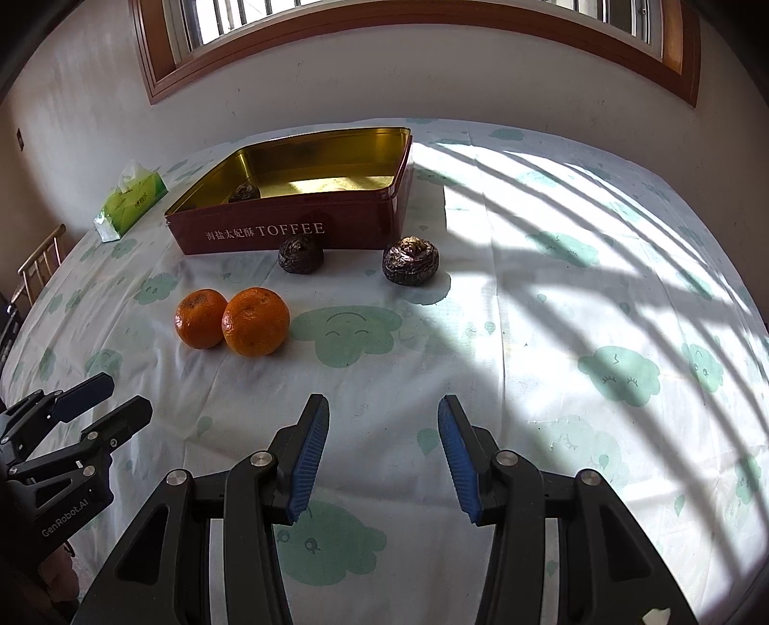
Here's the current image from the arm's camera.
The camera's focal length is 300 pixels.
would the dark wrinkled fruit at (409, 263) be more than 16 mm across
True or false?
true
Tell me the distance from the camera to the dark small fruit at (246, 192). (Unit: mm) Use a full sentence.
As far as I can tell, the dark small fruit at (246, 192) is 276 mm from the camera.
